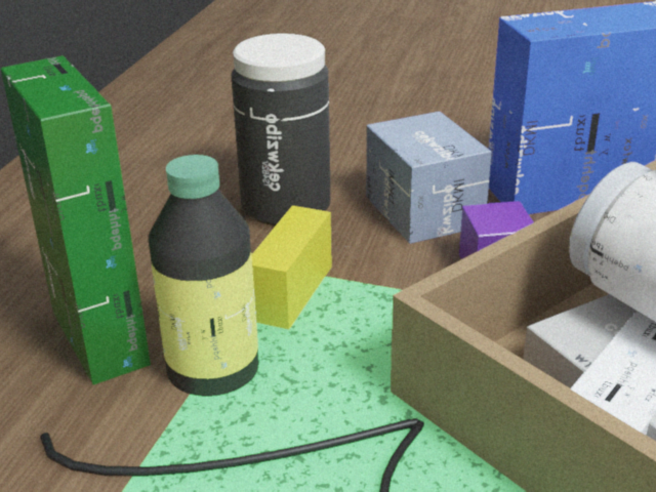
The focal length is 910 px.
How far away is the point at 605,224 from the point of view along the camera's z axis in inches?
21.39

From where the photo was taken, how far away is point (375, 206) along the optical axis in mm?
786

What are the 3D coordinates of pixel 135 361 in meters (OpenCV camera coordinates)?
(-0.127, 0.076, 0.601)

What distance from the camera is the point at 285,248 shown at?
2.099ft

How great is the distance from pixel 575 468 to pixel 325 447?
0.14 m

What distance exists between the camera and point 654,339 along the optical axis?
1.827ft

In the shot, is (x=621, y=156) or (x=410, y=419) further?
(x=621, y=156)

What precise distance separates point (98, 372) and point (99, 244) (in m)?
0.09

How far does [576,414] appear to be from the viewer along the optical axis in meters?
0.46

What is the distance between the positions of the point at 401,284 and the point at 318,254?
68 millimetres

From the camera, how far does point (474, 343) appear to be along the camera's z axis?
503 mm

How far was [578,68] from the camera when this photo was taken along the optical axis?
0.71 meters

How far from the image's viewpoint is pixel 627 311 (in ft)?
1.93

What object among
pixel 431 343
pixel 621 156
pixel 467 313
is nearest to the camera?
pixel 431 343

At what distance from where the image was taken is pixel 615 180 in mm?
554

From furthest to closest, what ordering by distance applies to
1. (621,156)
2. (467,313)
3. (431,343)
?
(621,156)
(467,313)
(431,343)

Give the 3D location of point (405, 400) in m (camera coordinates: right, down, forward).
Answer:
(0.049, 0.097, 0.573)

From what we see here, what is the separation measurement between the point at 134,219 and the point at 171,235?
0.26 m

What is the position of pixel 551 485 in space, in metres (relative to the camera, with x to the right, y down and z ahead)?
(0.120, 0.128, 0.490)

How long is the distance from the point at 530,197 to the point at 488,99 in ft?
0.82

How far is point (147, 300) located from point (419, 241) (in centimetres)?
22.2

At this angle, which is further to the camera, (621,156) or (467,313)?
(621,156)
